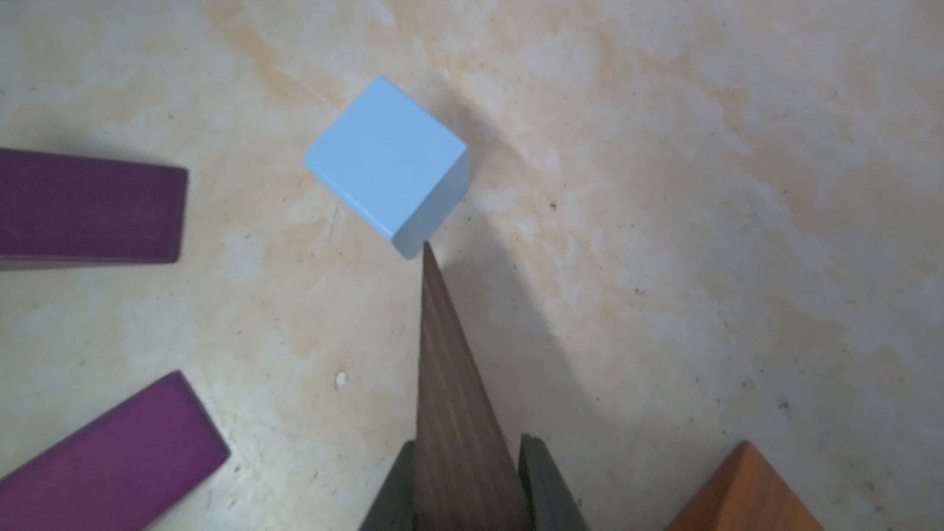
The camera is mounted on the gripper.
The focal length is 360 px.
What is the fingertip distance to the light-blue cube near (387, 157)? Roughly is fine.
Answer:
74 mm
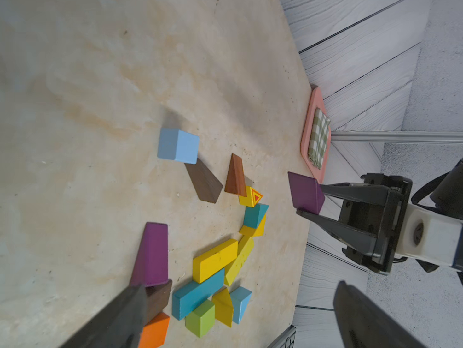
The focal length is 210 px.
What is the fingertip distance to the light-blue cube near (177, 146)? Roughly is fine.
Answer:
153 mm
